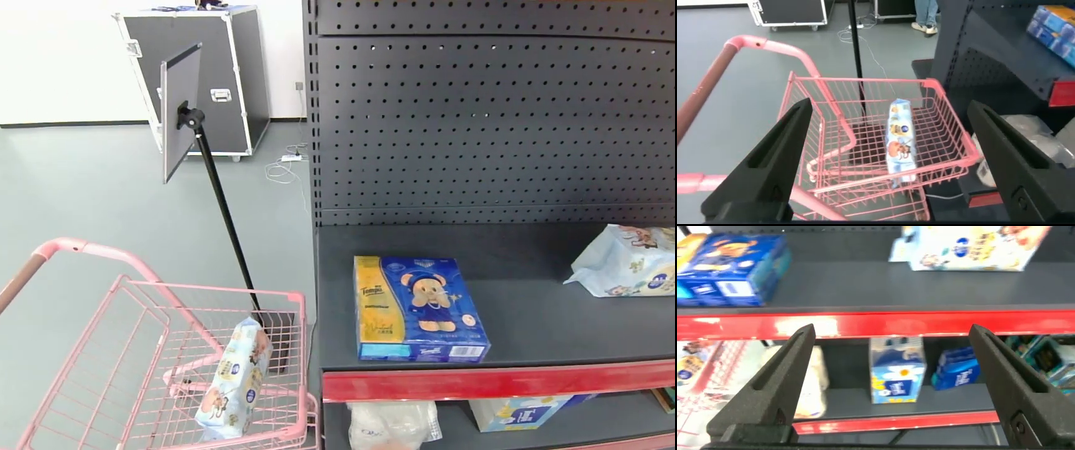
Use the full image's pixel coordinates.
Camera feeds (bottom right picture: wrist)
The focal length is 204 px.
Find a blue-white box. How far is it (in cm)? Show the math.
Location: (896, 375)
Edges: (870, 371), (926, 368)
Span in pixels = √((926 − 870)² + (371 − 368)²) = 56 px
Physical span ≈ 13.9 cm
Distance = focal length × physical span ÷ span in pixels = 204 × 13.9 ÷ 56 = 50.6 cm
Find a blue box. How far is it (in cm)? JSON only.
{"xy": [730, 266], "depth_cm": 27.3}
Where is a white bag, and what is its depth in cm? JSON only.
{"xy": [810, 382], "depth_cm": 50.3}
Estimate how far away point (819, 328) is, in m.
0.296
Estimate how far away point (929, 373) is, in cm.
68.6
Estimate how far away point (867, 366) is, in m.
0.718
